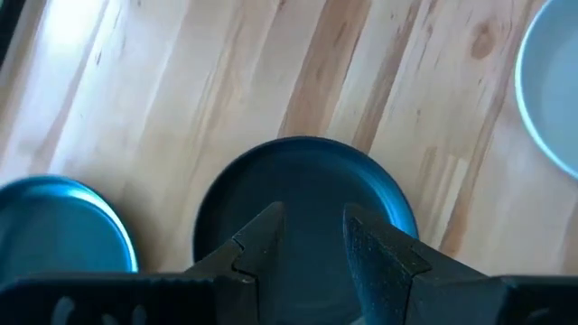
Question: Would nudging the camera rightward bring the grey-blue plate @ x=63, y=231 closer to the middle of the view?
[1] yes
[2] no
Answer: 2

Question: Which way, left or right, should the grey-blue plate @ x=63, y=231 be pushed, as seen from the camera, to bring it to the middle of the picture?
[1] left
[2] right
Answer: 2

